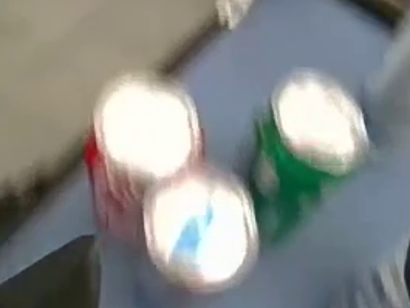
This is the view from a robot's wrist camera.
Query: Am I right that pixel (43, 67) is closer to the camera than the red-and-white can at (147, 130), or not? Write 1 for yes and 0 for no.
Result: 0
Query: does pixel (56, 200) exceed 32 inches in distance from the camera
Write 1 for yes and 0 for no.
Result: 0
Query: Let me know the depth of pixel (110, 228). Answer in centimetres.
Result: Depth: 33.7 centimetres.
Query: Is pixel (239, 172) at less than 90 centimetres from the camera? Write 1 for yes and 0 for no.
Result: 1
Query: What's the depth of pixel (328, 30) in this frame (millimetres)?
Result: 492 millimetres, roughly.
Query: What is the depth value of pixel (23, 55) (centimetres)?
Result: Close to 141.7 centimetres.
